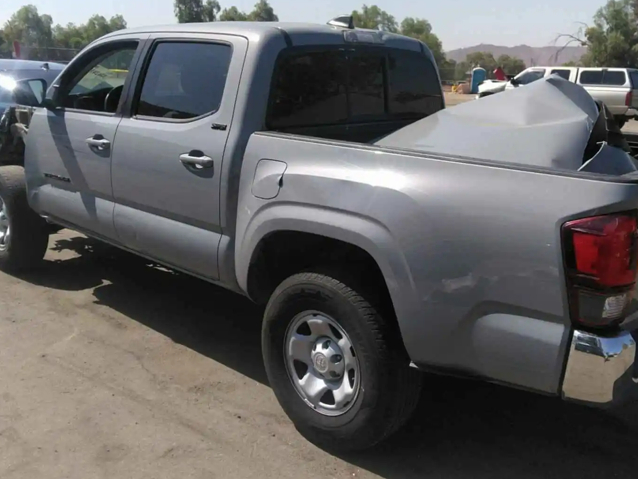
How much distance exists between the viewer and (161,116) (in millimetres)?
4102

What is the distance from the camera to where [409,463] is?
3.17 m

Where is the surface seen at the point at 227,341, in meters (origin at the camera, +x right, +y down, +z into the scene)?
(-0.62, 0.69, 4.53)

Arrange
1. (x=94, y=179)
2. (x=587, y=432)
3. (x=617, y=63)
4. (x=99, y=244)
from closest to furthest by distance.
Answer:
(x=587, y=432), (x=94, y=179), (x=99, y=244), (x=617, y=63)

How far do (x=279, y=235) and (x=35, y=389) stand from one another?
5.68 feet

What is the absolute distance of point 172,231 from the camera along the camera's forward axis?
4009 millimetres

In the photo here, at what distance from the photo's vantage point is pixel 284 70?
3685 millimetres

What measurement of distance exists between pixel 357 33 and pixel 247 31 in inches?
30.6

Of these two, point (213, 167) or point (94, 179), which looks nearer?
point (213, 167)

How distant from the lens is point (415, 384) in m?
2.98

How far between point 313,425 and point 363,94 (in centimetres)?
211

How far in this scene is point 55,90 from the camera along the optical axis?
5.01 metres

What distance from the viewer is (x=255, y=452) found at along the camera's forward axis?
3266 mm

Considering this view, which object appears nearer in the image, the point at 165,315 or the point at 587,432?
the point at 587,432

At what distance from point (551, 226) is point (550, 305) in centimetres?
29

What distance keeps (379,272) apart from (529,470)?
3.88 ft

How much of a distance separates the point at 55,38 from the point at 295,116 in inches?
2552

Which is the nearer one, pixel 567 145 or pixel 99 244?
pixel 567 145

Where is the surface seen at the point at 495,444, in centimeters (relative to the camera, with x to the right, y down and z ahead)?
(90, 104, 333)

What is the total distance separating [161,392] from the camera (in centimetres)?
384

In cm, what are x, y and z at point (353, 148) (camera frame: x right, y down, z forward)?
(16, -41, 295)

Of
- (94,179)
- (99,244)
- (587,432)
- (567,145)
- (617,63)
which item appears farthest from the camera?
(617,63)

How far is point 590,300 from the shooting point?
2301 mm
